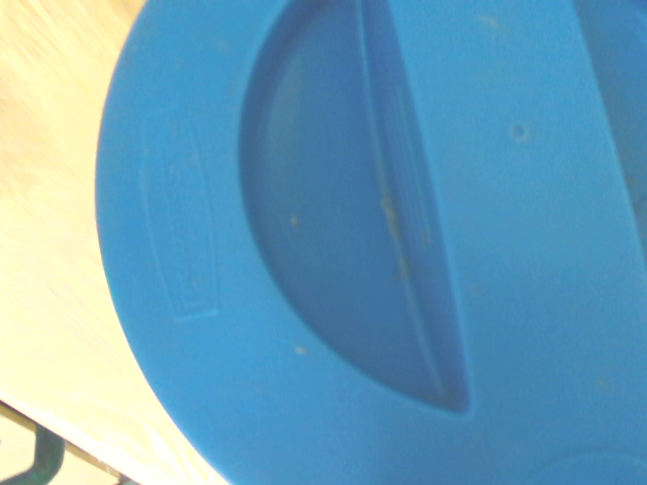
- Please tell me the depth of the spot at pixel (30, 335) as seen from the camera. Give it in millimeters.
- 380 mm.
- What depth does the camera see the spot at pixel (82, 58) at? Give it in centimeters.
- 28.6 cm.
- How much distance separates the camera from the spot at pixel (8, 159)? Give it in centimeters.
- 30.6 cm.
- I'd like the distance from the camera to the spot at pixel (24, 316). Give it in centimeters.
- 37.0 cm.
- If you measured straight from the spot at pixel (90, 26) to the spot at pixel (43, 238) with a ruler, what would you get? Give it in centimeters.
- 12.4 cm.
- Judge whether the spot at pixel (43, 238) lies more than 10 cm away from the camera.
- Yes.
